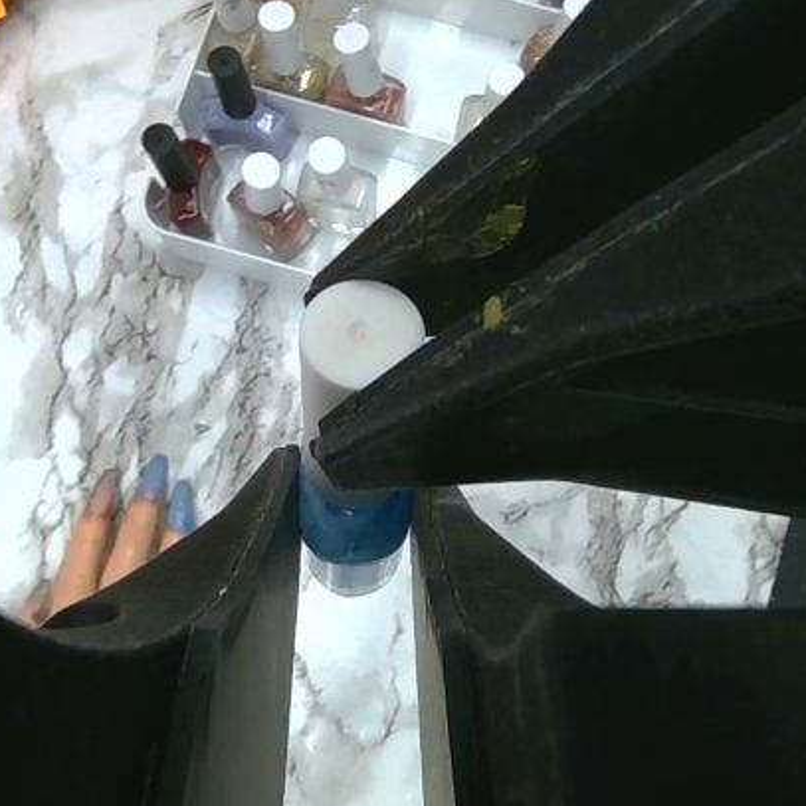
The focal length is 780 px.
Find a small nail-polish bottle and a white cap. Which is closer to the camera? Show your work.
Small nail-polish bottle: at (238, 119), depth ≈ 35.5 cm
White cap: at (353, 40), depth ≈ 32.0 cm
Compare the depths: 32.0 < 35.5
Closer: white cap
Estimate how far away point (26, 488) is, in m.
0.358
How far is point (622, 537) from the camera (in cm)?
35.9
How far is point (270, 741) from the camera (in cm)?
10.5
